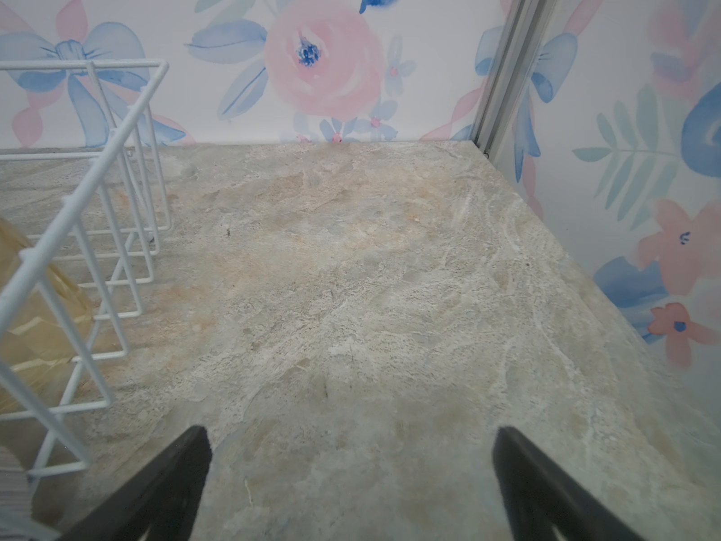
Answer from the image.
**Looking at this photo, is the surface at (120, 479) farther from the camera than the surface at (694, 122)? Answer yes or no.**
No

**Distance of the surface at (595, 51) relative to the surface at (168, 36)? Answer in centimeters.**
Around 44.1 cm.

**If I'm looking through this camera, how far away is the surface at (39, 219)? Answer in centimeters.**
Approximately 25.9 cm.

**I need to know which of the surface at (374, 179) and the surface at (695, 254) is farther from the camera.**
The surface at (374, 179), it's more distant.

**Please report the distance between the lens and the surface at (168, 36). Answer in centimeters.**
Around 32.2 cm.

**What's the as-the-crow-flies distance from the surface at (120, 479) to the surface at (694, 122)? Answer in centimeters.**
approx 43.0 cm

